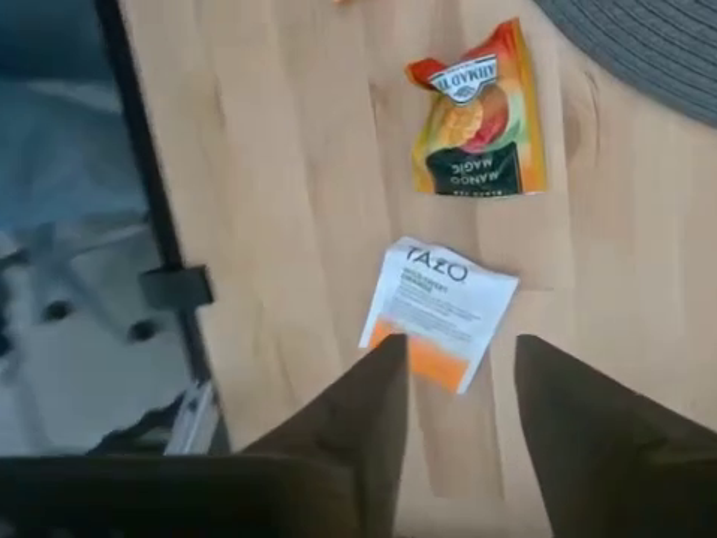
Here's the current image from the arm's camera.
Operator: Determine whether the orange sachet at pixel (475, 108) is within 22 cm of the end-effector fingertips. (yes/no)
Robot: Yes.
